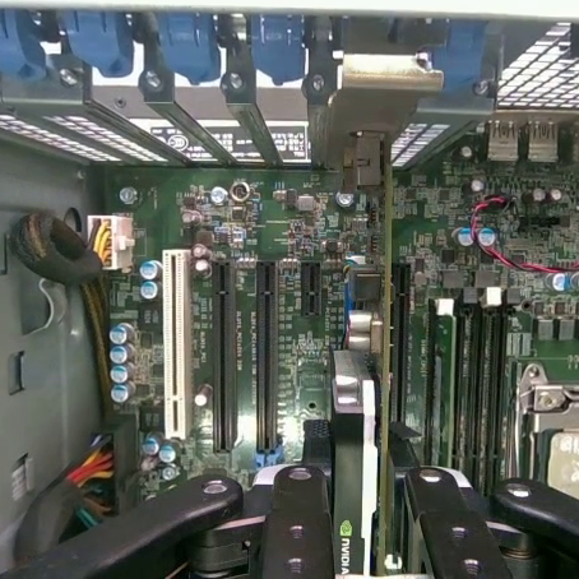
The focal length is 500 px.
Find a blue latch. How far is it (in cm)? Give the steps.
Pixel: (189, 38)
Opposite edges: (162, 52), (215, 42)
Span in the image = √((215 - 162)² + (52 - 42)²) = 54 px
Real span ≈ 1.2 cm
Depth = focal length × real span / span in the image = 500 × 1.2 / 54 = 11.1 cm
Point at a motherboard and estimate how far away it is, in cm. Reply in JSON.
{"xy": [296, 221], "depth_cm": 23.5}
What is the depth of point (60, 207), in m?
0.206
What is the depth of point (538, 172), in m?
0.235
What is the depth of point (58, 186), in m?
0.203
